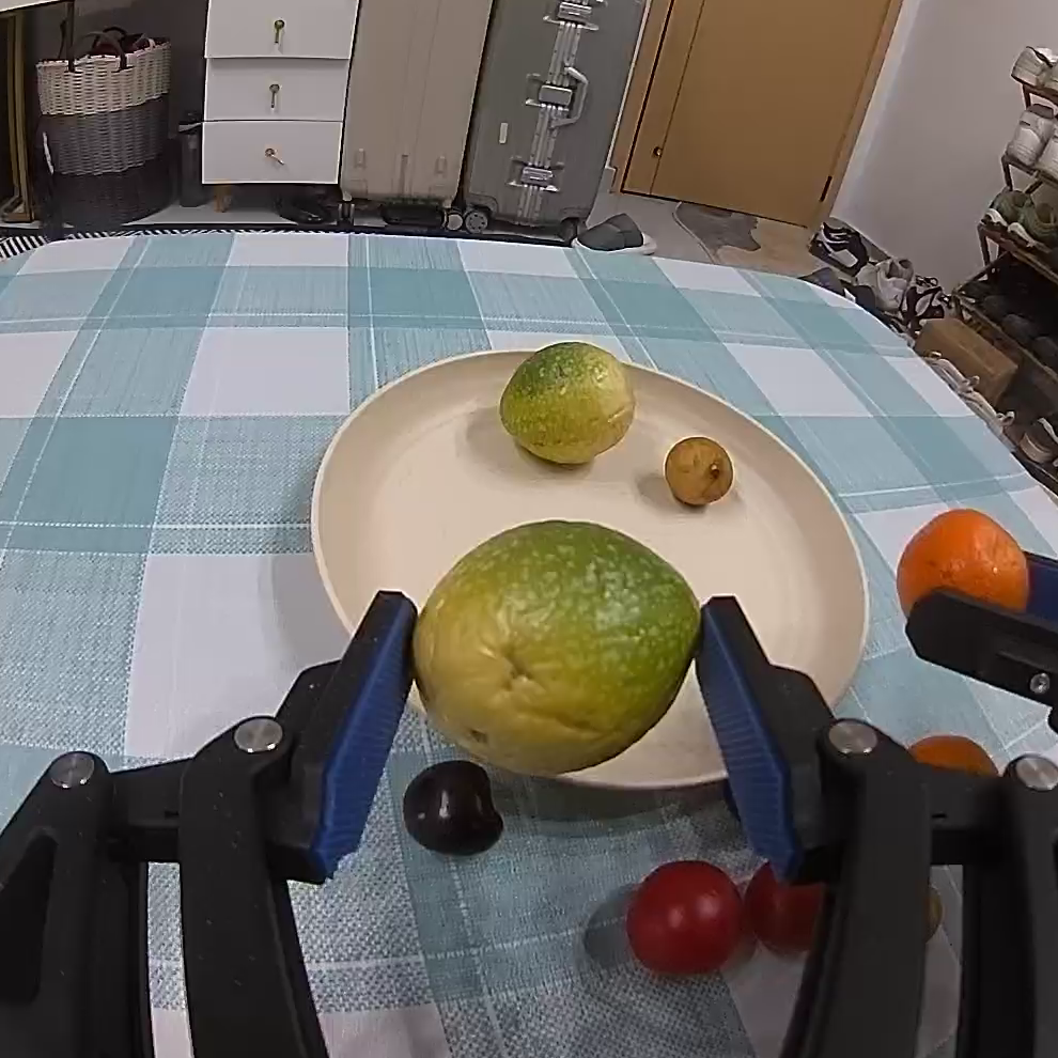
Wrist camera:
<question>Could you tell me the width of the smaller green fruit @ column 569, row 402?</question>
<answer>0.053 m</answer>
<question>Could you tell me the width of the small brown fruit @ column 699, row 471?</question>
<answer>0.029 m</answer>
<question>If you measured from the camera, would the large green-yellow fruit @ column 558, row 662 or the checked tablecloth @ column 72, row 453 be closer?</question>
<answer>the large green-yellow fruit</answer>
<question>depth check: the dark plum vs the cream plate, which is farther</question>
<answer>the cream plate</answer>
<question>Please tell me the depth of the smaller green fruit @ column 569, row 402 as seen from the camera.</question>
<answer>0.262 m</answer>
